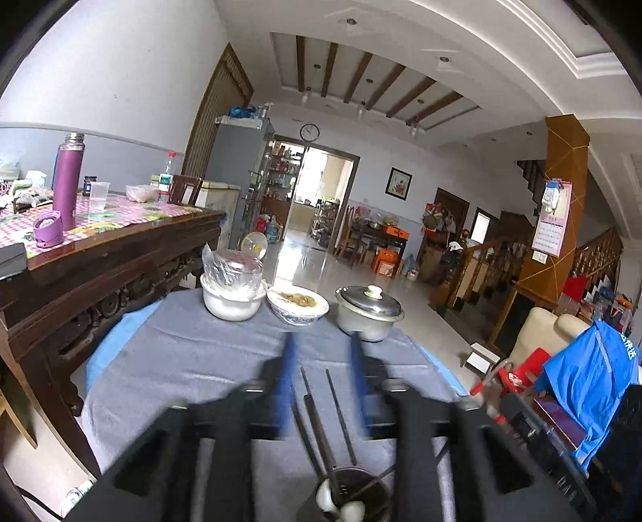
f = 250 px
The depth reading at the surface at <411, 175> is 15.1 feet.
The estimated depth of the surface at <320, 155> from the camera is 15.0 feet.
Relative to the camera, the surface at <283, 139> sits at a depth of 14.1 feet.
